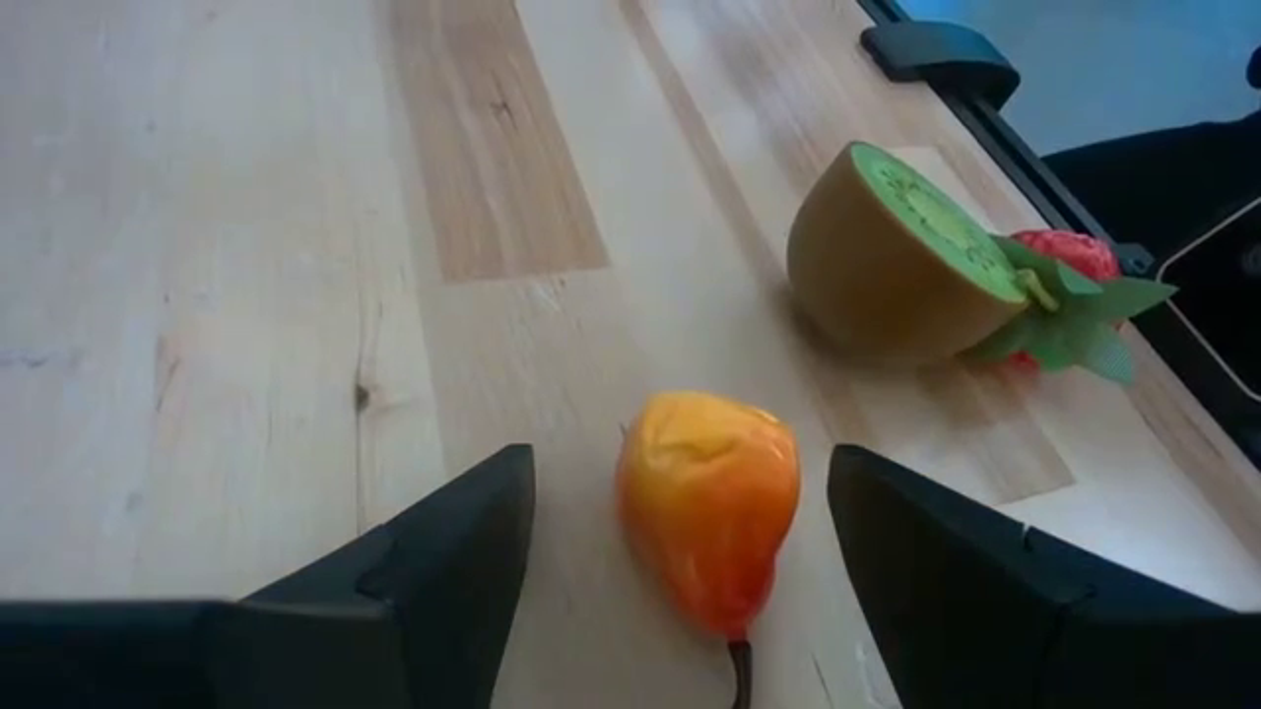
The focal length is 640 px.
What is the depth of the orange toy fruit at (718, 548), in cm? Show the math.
True size ≈ 2.4 cm
Edge pixels: (623, 525), (772, 562)
Size in the image = √((772 - 623)² + (562 - 525)²) = 154 px
Distance from the camera = focal length × true size / size in the image = 640 × 2.4 / 154 = 10.0 cm
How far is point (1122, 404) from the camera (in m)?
0.157
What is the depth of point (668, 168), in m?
0.172
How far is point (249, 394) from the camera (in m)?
0.113
